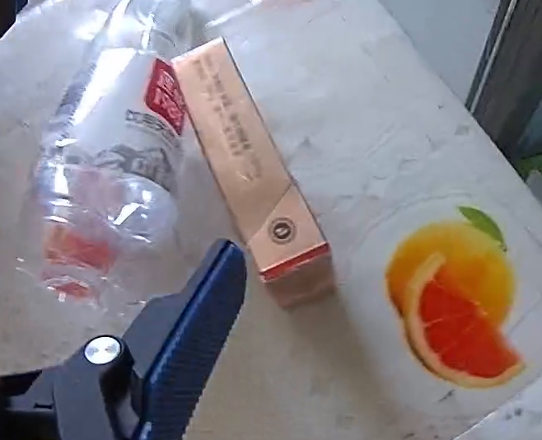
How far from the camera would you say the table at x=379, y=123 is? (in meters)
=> I'd say 0.208 m.
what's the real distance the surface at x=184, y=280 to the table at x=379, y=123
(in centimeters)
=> About 10.5 cm.
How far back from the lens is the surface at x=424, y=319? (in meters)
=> It's roughly 0.183 m from the lens.
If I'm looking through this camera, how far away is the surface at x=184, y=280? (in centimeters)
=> About 20.2 cm.
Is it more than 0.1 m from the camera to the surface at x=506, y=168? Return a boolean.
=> True
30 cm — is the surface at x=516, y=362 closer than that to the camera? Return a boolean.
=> True
